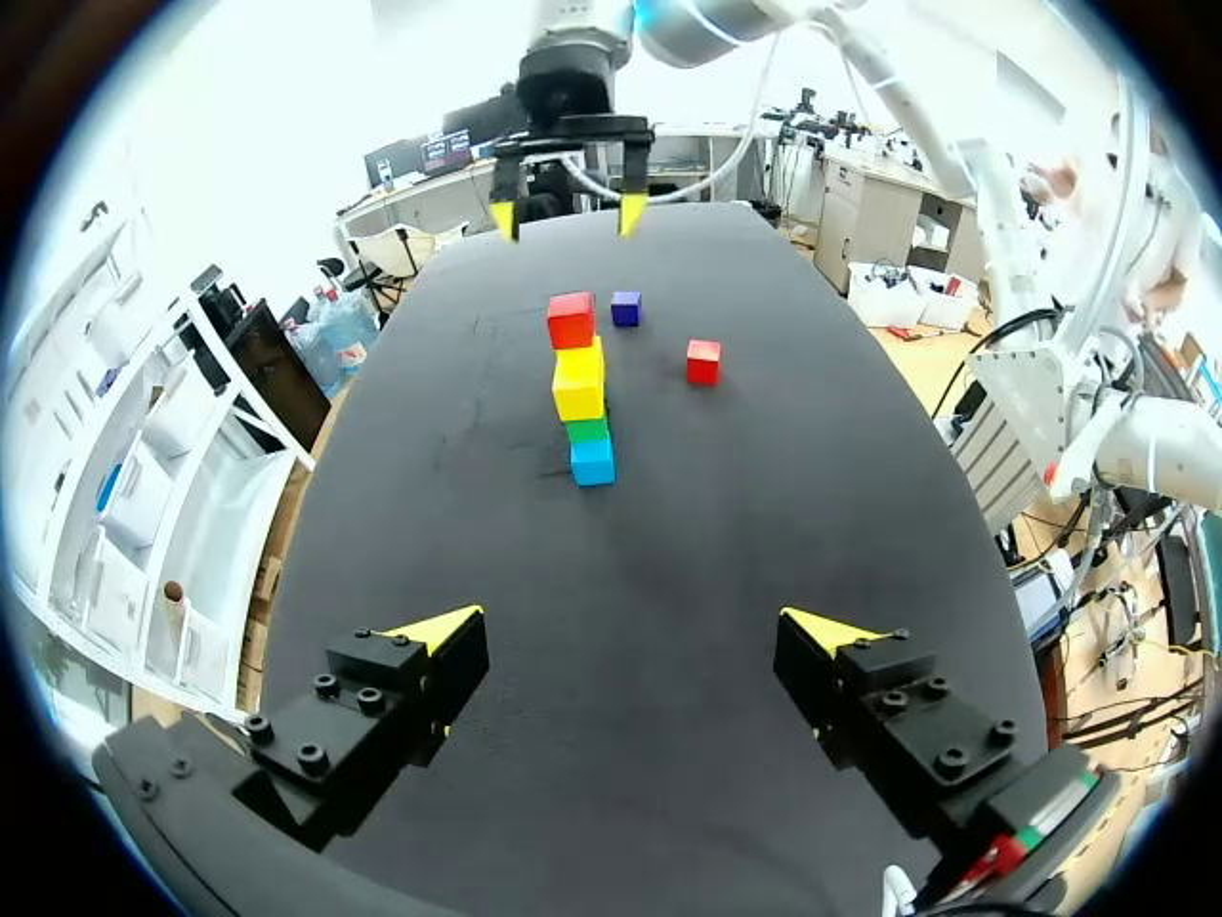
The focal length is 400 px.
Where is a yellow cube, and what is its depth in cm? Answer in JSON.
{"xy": [579, 377], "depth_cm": 26.8}
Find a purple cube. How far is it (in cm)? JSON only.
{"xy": [625, 304], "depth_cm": 42.7}
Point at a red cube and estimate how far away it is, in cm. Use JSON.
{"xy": [569, 314], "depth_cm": 26.5}
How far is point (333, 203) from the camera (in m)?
1.755
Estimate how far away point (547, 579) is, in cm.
27.8
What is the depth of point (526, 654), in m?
0.248
